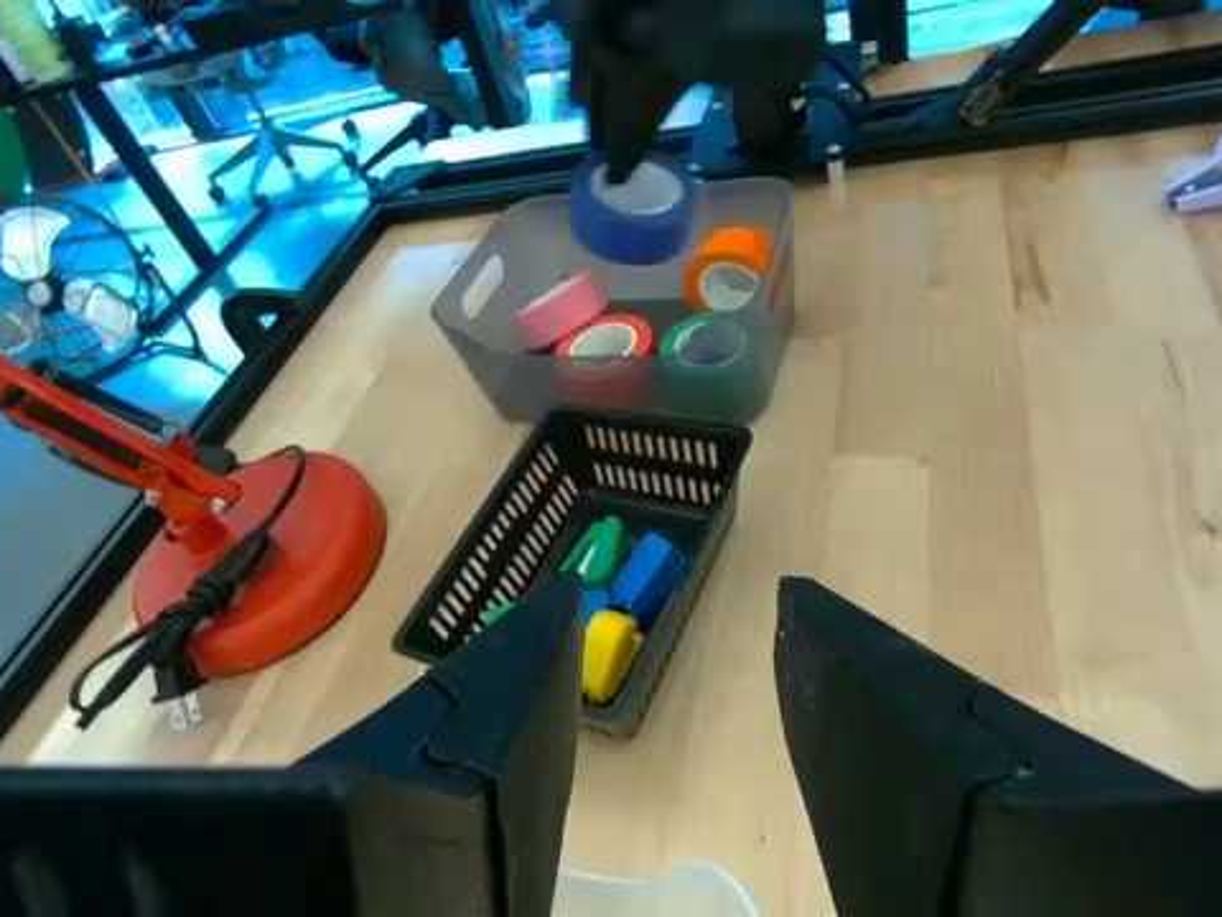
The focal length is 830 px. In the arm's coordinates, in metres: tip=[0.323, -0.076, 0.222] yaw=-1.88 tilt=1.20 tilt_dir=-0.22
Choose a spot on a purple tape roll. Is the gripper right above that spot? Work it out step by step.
Purple tape roll: at (627, 217)
Going straight down, the gripper lands: below the image
Error right in the image ≈ -0.017 m
Error up in the image ≈ 0.310 m
Image right, in the arm's axes = (cos(yaw), sin(yaw)) = (cos(-1.88), sin(-1.88)) = (-0.304, -0.953)
Image up, in the arm's axes = (-sin(yaw), cos(yaw)) = (0.953, -0.304)
Move = error right · image right + error up · image up = -0.017 · (-0.304, -0.953) + 0.310 · (0.953, -0.304) = (0.301, -0.078) m
Goal = tip + move = (0.323, -0.076) + (0.301, -0.078) = (0.624, -0.154) m
Length of the move = √(0.301² + (-0.078)²) = 0.311 m
Lined up (within 0.02 m)? 0.311 ≥ 0.02, so no
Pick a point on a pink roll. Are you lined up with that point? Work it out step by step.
Pink roll: at (571, 304)
Going straight down, the gripper lands: below the image
Error right in the image ≈ -0.068 m
Error up in the image ≈ 0.384 m
Image right, in the arm's axes = (cos(yaw), sin(yaw)) = (cos(-1.88), sin(-1.88)) = (-0.304, -0.953)
Image up, in the arm's axes = (-sin(yaw), cos(yaw)) = (0.953, -0.304)
Move = error right · image right + error up · image up = -0.068 · (-0.304, -0.953) + 0.384 · (0.953, -0.304) = (0.387, -0.052) m
Goal = tip + move = (0.323, -0.076) + (0.387, -0.052) = (0.710, -0.128) m
Length of the move = √(0.387² + (-0.052)²) = 0.390 m
Lined up (within 0.02 m)? 0.390 ≥ 0.02, so no
